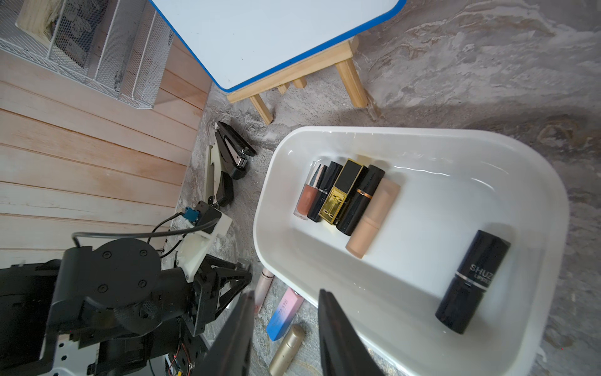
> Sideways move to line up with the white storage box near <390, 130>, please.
Roughly 8.6 cm to the right for the white storage box near <390, 130>.
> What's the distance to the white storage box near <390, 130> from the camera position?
The depth is 18.0 cm.
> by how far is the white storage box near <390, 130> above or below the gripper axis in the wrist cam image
Approximately 4.7 cm up.
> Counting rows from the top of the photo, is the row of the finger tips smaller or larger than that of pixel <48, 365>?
The row number is smaller for the finger tips.
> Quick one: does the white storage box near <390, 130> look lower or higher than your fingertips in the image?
In the image, the white storage box near <390, 130> appears higher than the fingertips.
